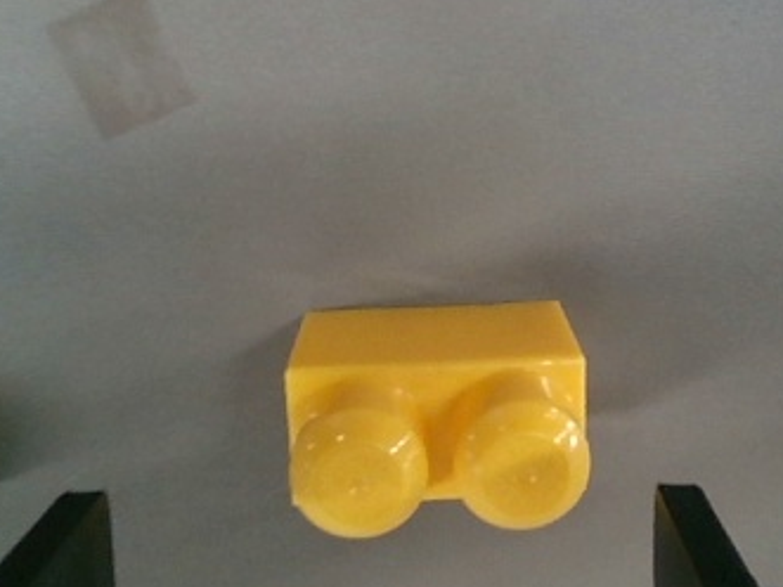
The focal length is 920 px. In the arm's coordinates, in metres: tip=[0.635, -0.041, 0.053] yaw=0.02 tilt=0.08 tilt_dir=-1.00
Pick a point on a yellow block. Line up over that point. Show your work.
Yellow block: at (438, 415)
Going straight down, the gripper lands at: (388, 482)
Gap right in the picture ≈ 0.010 m
Gap up in the picture ≈ 0.005 m
Picture right, in the arm's axes = (cos(yaw), sin(yaw)) = (cos(0.02), sin(0.02)) = (1.000, 0.020)
Picture up, in the arm's axes = (-sin(yaw), cos(yaw)) = (-0.020, 1.000)
Move = gap right * picture right + gap up * picture up = 0.010 * (1.000, 0.020) + 0.005 * (-0.020, 1.000) = (0.010, 0.005) m
Target = tip + move = (0.635, -0.041) + (0.010, 0.005) = (0.645, -0.036) m
Length of the move = sqrt(0.010^2 + 0.005^2) = 0.011 m
Lined up before the move (within 0.02 m)? 0.011 < 0.02, so yes
